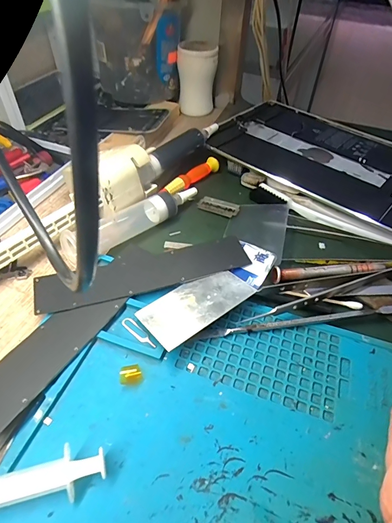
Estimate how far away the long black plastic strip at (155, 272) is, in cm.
27.2
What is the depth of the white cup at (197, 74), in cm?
47.2
